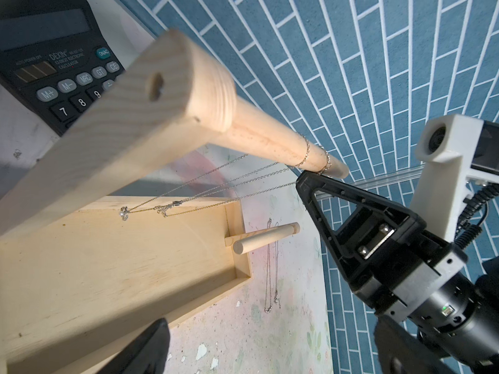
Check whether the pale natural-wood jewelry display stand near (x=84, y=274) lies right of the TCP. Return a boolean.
False

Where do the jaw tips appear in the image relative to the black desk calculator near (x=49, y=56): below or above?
Below.

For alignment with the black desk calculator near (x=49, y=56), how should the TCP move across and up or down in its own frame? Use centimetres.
Left: 21.9 cm; up: 11.4 cm.

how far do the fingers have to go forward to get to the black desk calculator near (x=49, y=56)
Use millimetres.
183 mm.

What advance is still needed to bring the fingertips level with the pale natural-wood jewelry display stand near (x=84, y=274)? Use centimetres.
9.8 cm.

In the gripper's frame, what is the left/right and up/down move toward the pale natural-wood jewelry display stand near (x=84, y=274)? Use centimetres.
Left: 19.3 cm; down: 7.3 cm.

